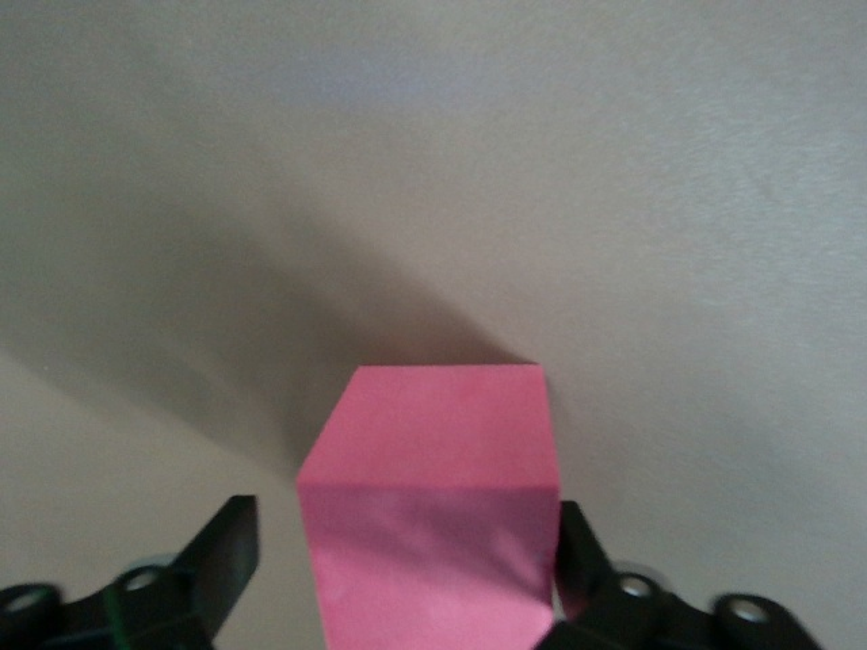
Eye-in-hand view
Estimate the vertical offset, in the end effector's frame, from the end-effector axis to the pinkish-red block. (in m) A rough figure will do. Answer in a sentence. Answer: Offset is 0.03 meters up.
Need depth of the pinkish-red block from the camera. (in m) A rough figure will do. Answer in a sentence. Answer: That's 0.11 meters.
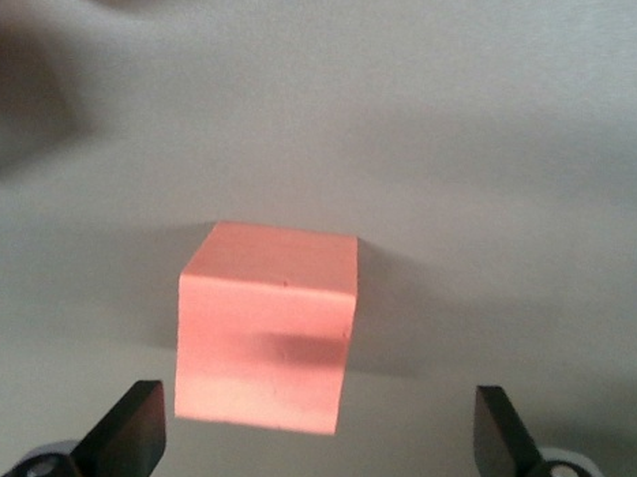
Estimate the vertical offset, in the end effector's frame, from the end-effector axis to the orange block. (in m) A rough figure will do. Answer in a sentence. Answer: Offset is 0.03 meters up.
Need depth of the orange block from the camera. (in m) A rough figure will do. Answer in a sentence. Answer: That's 0.18 meters.
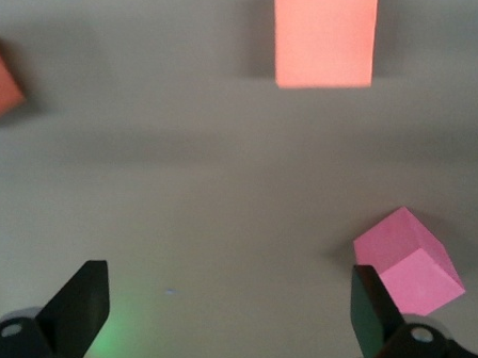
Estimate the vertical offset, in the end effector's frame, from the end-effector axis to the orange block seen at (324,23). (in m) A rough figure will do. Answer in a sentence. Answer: Offset is 0.12 meters up.
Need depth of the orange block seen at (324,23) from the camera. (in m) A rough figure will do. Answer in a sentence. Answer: That's 0.25 meters.
